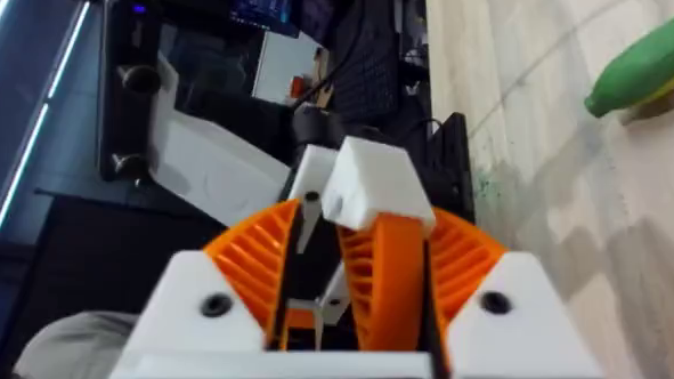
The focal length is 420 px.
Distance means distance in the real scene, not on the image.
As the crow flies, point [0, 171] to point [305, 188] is 457 centimeters.
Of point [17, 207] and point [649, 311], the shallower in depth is point [649, 311].
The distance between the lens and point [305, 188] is 23 centimeters.
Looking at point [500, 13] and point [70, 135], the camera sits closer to point [500, 13].
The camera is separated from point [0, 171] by 372 centimeters.
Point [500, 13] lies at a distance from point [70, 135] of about 466 centimeters.
